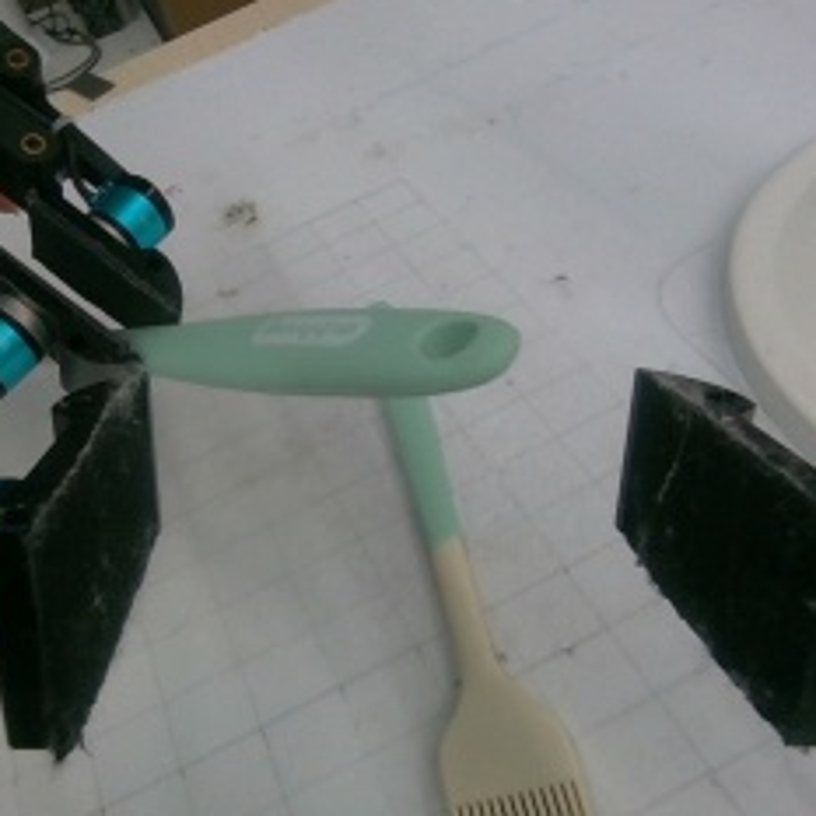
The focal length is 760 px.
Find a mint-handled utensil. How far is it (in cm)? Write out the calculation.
Location: (376, 351)
Edge pixels: (320, 309), (320, 393)
Size in the image = 393 - 309 = 84 px
Physical size: about 1.3 cm
Depth = focal length * physical size / size in the image = 760 * 1.3 / 84 = 11.8 cm
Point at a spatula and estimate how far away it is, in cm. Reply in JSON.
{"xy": [509, 758], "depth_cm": 18.0}
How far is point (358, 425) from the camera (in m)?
0.265
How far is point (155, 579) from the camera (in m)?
0.246
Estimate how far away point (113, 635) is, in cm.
8.7
